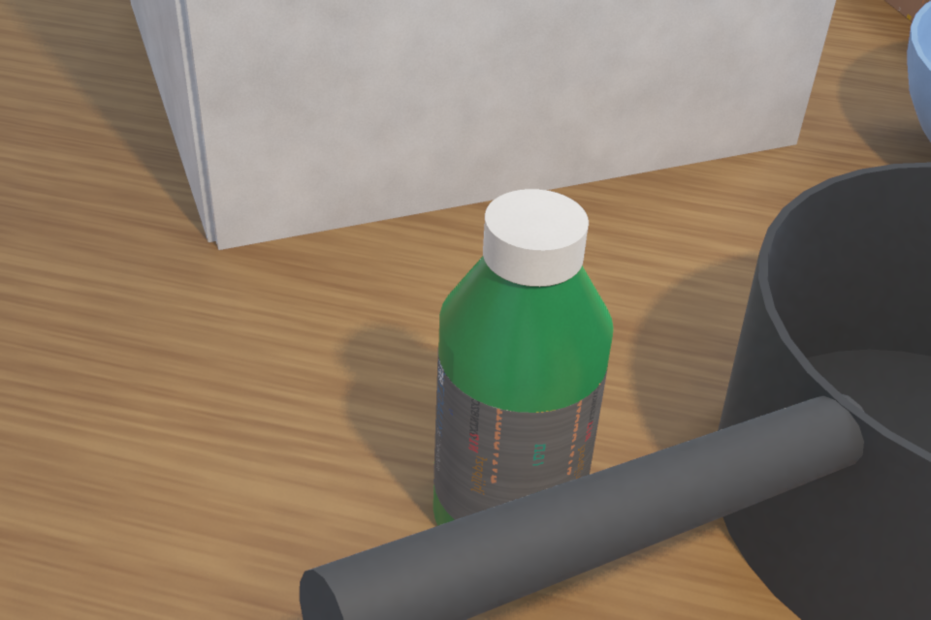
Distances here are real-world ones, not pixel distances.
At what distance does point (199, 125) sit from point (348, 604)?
302 mm

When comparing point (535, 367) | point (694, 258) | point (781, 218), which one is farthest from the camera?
point (694, 258)

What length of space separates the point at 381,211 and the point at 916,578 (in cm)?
29.7

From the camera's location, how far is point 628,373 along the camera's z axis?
1.525ft

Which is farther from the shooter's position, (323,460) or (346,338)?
(346,338)

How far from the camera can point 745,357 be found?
37.7 cm

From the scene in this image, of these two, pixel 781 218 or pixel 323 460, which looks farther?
pixel 323 460

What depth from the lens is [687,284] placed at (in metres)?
0.511

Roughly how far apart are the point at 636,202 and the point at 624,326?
9.6 cm

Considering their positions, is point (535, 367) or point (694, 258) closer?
point (535, 367)

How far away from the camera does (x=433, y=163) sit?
0.529 meters

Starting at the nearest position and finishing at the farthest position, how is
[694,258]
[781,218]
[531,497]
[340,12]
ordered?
[531,497]
[781,218]
[340,12]
[694,258]

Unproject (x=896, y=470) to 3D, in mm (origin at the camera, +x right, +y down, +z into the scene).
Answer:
(122, 45, 315)

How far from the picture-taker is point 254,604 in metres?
0.372

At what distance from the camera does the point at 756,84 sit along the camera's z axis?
570 mm

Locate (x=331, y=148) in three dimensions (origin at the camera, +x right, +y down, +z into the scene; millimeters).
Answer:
(-61, -73, 503)

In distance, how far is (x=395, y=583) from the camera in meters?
0.235

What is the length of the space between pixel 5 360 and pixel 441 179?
0.693 feet

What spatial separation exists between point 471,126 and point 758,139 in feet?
0.556

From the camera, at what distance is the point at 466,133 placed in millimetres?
525

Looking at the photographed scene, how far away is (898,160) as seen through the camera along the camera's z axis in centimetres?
60.0

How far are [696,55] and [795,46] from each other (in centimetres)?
5.8

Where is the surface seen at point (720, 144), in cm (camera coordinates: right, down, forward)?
(13.4, -8.7, 58.8)
